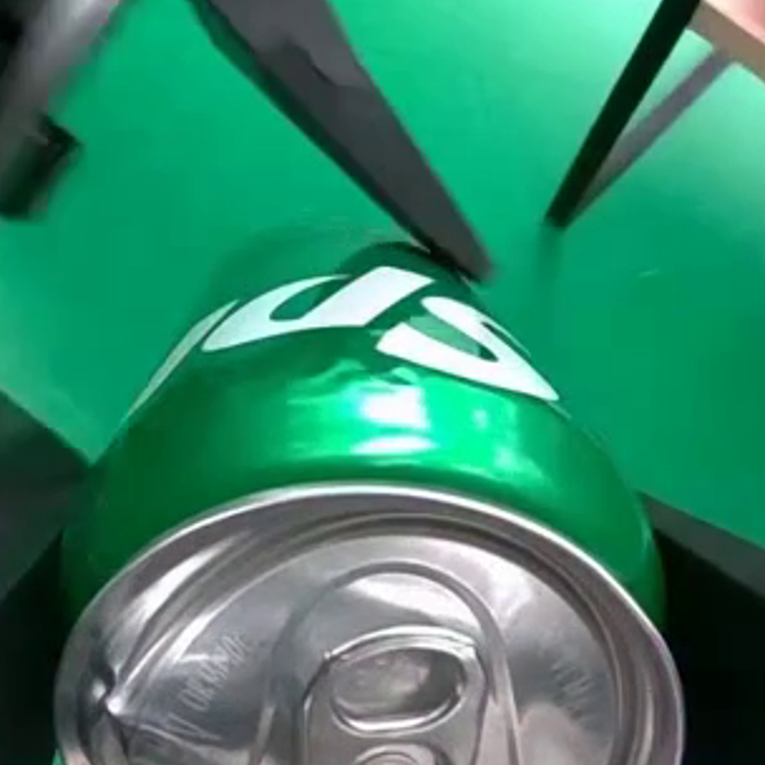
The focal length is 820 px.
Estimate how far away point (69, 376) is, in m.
0.374
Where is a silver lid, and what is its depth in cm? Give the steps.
Position in the image: (371, 673)
Edges: (61, 668), (670, 668)
Span in pixels = 670 − 61 = 609 px
Real span ≈ 5.6 cm
Depth = focal length × real span ÷ span in pixels = 820 × 5.6 ÷ 609 = 7.5 cm
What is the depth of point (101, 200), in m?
0.400
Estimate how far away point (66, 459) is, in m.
0.162
